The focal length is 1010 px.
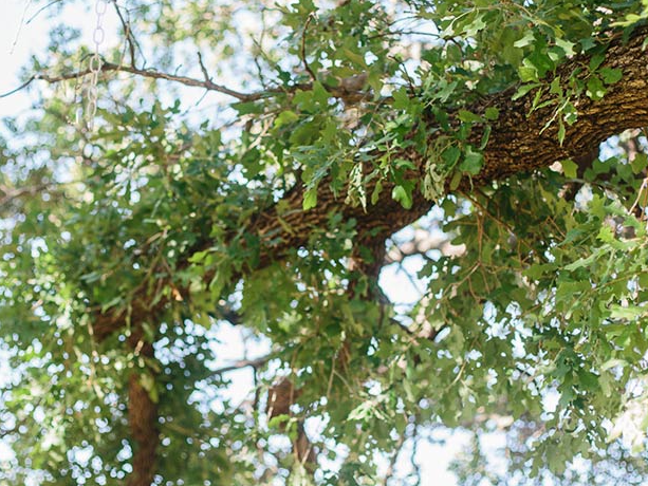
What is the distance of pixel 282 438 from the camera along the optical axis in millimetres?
4507

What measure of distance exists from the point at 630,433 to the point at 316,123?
100 centimetres

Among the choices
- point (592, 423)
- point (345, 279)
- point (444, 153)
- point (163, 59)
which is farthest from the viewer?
point (163, 59)

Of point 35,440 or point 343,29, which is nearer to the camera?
point 343,29

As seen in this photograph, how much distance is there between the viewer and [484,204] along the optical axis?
2.87m

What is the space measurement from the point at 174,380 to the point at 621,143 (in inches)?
74.1

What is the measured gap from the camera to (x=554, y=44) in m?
2.08

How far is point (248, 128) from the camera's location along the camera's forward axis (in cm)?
288

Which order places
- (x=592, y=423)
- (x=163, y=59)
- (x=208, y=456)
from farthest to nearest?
(x=163, y=59), (x=208, y=456), (x=592, y=423)

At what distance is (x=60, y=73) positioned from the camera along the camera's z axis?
12.9ft

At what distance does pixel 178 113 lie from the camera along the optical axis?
317 cm

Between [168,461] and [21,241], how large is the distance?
1.23 metres

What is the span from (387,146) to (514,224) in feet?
2.38

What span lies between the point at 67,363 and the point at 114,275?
35 centimetres

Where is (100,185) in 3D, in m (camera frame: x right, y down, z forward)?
(-0.75, -0.19, 3.36)

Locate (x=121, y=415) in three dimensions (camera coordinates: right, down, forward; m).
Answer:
(-0.77, 0.66, 3.82)

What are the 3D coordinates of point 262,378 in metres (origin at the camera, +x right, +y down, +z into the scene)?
(-0.19, 0.42, 3.13)

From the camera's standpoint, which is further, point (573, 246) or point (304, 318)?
point (304, 318)

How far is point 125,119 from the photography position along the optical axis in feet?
9.99

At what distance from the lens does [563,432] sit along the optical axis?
2.77 m

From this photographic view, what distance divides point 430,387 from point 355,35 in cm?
103

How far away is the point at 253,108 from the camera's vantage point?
7.91ft
